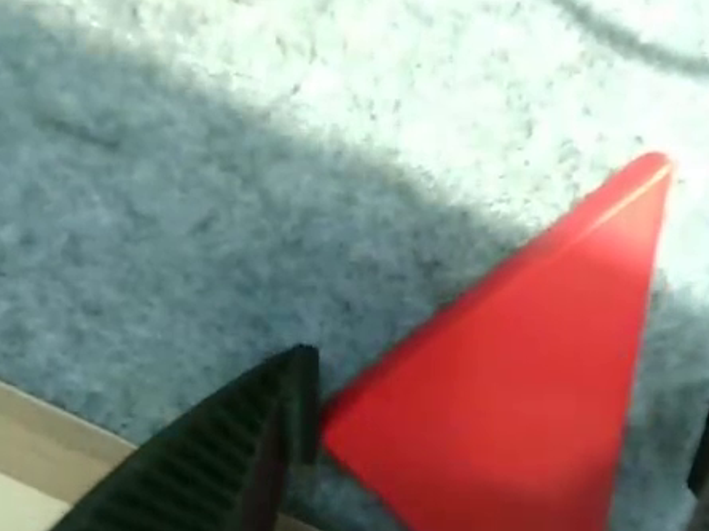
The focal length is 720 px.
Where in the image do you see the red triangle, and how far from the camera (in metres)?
(521, 359), 0.108 metres

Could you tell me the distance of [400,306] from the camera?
11.8 cm

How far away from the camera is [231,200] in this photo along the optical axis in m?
0.11

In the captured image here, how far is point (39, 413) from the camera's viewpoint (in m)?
0.12

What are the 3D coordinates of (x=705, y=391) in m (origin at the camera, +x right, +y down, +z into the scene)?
(0.059, 0.021, 0.123)

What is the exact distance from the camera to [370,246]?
0.12m

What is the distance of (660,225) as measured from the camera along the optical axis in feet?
0.34

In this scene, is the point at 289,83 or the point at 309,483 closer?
the point at 289,83

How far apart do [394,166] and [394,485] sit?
5.0 cm

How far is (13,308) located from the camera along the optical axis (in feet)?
0.39

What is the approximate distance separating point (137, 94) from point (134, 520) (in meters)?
0.06

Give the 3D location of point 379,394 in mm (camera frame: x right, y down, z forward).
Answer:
(4, 20, 110)

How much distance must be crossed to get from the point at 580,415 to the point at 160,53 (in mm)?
84

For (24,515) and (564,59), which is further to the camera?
(24,515)

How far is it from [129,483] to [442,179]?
6.1 cm

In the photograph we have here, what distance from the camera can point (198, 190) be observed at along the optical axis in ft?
0.37

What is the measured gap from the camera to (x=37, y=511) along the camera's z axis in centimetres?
12.6
